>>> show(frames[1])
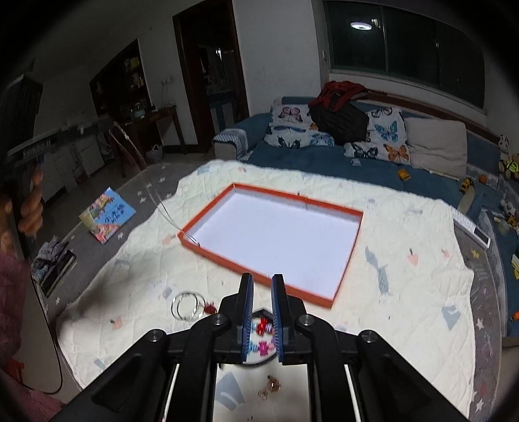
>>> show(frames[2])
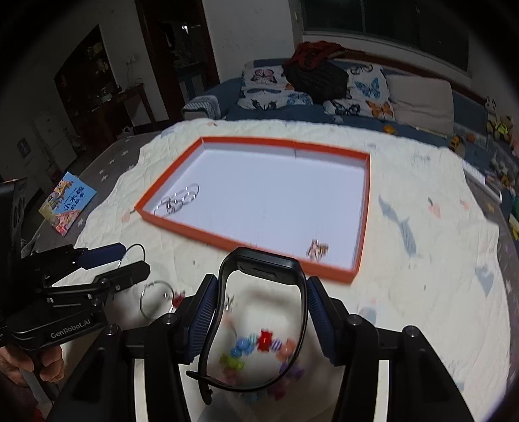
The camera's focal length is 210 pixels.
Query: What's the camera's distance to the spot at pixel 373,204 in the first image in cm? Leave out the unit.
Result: 38.0
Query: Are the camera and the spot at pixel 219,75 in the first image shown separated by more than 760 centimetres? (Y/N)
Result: N.
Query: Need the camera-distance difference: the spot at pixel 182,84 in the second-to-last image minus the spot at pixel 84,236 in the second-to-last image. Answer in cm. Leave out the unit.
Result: 166.9
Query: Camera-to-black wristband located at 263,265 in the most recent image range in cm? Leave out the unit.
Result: 11.6
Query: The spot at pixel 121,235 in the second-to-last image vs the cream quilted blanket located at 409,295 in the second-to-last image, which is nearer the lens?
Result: cream quilted blanket located at 409,295 in the second-to-last image
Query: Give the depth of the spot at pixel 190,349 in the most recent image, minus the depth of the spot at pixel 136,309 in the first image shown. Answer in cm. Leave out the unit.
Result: -19.6
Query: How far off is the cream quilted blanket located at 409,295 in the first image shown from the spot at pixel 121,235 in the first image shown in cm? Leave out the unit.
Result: 59.8
